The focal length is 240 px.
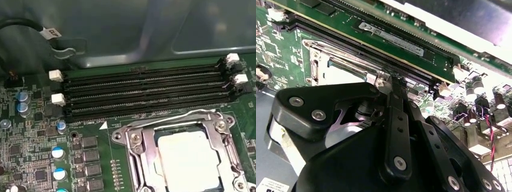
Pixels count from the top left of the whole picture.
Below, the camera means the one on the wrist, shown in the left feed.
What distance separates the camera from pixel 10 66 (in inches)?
7.18

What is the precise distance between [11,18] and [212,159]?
16.4 centimetres

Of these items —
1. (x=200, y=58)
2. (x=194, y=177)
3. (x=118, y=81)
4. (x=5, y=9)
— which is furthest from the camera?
(x=200, y=58)

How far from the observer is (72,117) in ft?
0.580

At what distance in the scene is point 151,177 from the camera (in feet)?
0.544

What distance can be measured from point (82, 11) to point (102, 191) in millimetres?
120

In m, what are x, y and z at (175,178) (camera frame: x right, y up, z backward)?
(0.034, -0.058, -0.166)

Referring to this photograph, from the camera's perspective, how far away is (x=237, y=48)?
0.226 m

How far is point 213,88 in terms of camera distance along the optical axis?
20.9 centimetres

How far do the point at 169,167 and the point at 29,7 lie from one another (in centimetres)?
13.8

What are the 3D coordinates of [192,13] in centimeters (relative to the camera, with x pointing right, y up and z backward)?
(4.5, 5.7, -17.4)

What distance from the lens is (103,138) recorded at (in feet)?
0.590

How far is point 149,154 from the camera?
17.3cm

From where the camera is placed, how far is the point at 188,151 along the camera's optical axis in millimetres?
176

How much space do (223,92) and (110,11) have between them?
11.8 centimetres

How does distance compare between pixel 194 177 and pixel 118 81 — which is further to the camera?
pixel 118 81

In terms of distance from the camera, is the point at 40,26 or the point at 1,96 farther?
the point at 1,96
